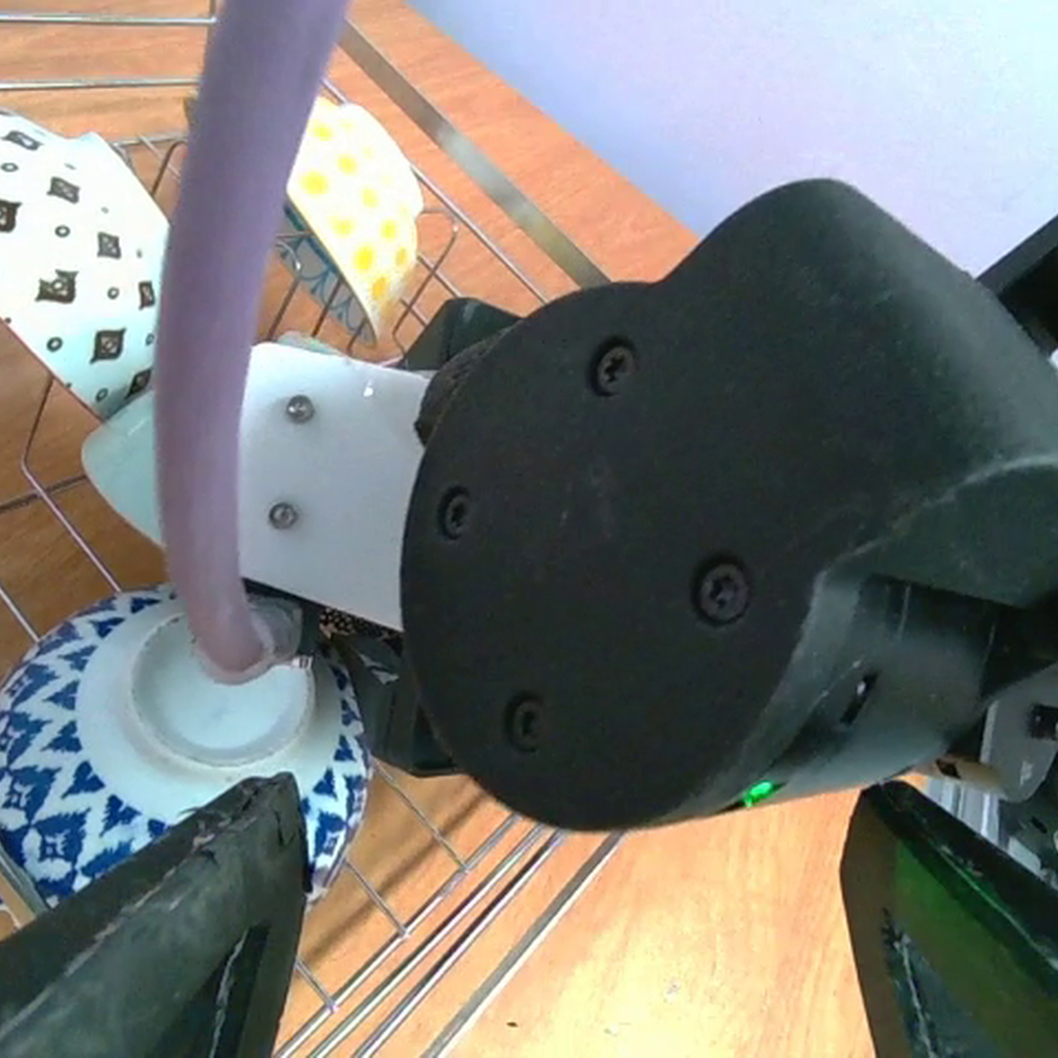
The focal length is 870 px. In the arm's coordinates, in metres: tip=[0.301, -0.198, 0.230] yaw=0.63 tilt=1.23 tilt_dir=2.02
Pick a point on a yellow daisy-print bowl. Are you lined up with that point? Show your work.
Yellow daisy-print bowl: at (351, 188)
Where the gripper would land, going straight down: (574, 828)
Error right in the picture ≈ -0.050 m
Error up in the picture ≈ 0.273 m
Picture right, in the arm's axes = (cos(yaw), sin(yaw)) = (cos(0.63), sin(0.63)) = (0.808, 0.589)
Picture up, in the arm's axes = (-sin(yaw), cos(yaw)) = (-0.589, 0.808)
Move = error right * picture right + error up * picture up = -0.050 * (0.808, 0.589) + 0.273 * (-0.589, 0.808) = (-0.201, 0.191) m
New position = tip + move = (0.301, -0.198) + (-0.201, 0.191) = (0.100, -0.007) m
Distance to move = sqrt((-0.201)^2 + 0.191^2) = 0.277 m
Lined up (within 0.02 m)? 0.277 >= 0.02, so no
